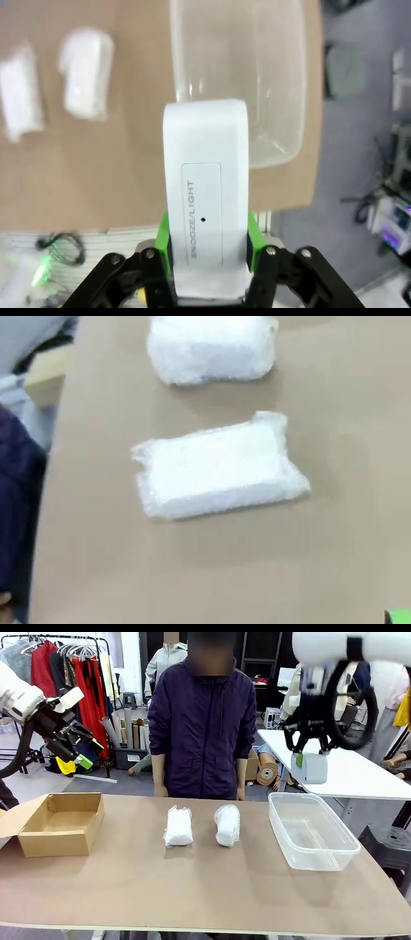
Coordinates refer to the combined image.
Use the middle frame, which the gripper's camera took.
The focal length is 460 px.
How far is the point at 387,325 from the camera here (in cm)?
57.3

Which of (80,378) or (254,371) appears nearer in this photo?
(254,371)

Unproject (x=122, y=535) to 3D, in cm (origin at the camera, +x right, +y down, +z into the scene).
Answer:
(-9.7, 7.5, 52.7)

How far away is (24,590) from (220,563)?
395 mm

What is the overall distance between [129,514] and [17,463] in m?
0.28

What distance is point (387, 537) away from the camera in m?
0.45

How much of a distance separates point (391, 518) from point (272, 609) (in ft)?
0.52

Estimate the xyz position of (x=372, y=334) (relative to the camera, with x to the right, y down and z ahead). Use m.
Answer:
(0.219, -0.185, 0.571)

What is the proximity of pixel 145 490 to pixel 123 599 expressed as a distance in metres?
0.12

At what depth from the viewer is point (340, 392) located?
54.1 cm

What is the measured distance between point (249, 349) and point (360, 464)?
0.605ft

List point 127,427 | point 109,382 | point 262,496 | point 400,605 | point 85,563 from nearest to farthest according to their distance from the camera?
point 400,605 < point 262,496 < point 85,563 < point 127,427 < point 109,382

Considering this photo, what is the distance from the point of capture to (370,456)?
49.3 centimetres

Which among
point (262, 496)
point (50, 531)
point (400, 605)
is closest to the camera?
point (400, 605)

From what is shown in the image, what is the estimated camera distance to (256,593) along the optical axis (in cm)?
45.6

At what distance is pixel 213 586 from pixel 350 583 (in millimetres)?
142

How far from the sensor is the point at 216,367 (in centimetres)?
56.0

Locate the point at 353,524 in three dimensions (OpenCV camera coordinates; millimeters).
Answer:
(154, 56, 463)

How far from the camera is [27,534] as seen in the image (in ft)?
2.33

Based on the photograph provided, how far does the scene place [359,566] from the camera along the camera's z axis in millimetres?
440

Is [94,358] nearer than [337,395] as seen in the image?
No

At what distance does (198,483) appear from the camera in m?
0.47

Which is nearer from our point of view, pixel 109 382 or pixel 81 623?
pixel 81 623
